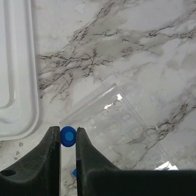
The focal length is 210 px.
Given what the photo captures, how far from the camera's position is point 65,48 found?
0.907 ft

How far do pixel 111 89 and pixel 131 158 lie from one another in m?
0.086

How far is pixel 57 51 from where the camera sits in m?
0.276

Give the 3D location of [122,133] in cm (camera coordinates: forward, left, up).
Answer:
(25.9, -2.9, -4.3)

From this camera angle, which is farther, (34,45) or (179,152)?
(34,45)

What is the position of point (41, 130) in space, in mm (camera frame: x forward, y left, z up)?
(264, 72, -41)

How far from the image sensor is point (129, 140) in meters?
0.258

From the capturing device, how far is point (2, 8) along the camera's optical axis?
0.893 feet

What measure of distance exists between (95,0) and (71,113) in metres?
0.150

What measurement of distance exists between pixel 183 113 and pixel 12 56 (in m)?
0.220

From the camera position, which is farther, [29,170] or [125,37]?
[125,37]

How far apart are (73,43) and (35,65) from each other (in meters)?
0.058

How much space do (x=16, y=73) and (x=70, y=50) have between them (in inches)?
3.00

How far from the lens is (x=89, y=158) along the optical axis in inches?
3.48

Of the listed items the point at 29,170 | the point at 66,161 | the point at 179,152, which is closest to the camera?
the point at 29,170

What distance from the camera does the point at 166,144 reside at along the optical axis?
0.837 ft

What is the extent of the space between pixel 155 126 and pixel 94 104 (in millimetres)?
77

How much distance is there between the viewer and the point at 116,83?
26.7cm

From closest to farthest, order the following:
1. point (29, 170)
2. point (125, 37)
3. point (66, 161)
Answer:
point (29, 170) → point (66, 161) → point (125, 37)

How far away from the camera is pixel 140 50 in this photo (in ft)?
0.889

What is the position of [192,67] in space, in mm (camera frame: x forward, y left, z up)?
(265, -111, 36)

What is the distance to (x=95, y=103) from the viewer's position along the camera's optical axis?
10.44 inches

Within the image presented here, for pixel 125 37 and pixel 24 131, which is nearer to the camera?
pixel 24 131
